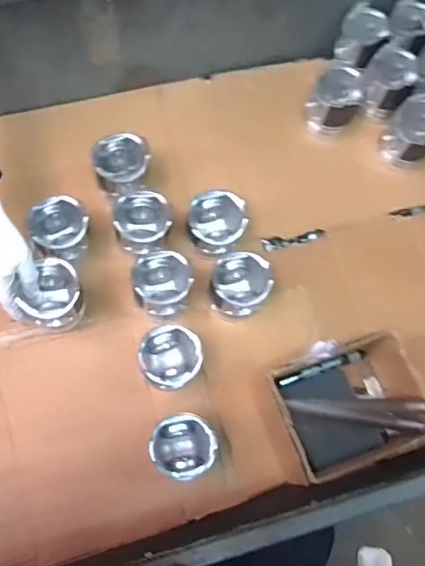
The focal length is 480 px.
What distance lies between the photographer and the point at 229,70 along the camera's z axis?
34.17 inches

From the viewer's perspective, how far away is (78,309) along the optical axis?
620mm

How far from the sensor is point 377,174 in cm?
82.9

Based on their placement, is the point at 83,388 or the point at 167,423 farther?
the point at 83,388

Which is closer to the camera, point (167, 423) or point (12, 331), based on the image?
point (167, 423)

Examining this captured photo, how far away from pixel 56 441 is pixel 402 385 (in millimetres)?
484

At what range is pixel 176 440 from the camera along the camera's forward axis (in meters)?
0.64

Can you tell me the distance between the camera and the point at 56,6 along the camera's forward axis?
691mm

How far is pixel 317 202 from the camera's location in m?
0.81

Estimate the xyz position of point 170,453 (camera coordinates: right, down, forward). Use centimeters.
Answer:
(-5.7, 23.1, 62.5)

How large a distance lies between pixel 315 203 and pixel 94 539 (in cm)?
60.8

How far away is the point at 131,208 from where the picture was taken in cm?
70.3

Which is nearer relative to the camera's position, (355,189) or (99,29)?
(99,29)

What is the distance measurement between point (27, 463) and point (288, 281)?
1.551ft

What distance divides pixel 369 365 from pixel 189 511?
32.9 centimetres

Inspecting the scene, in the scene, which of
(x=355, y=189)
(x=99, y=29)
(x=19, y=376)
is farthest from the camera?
(x=355, y=189)

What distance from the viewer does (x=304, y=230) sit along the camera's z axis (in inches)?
31.80

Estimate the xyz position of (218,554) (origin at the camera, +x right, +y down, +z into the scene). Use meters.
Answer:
(0.006, 0.263, 0.438)

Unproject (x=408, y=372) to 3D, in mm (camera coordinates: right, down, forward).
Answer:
(259, 122, 652)

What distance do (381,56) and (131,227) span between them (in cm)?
49.1

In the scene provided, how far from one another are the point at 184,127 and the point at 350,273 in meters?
0.36

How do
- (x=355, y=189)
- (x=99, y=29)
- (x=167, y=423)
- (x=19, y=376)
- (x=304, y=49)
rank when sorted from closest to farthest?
(x=167, y=423) < (x=19, y=376) < (x=99, y=29) < (x=355, y=189) < (x=304, y=49)

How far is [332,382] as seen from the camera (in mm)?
684
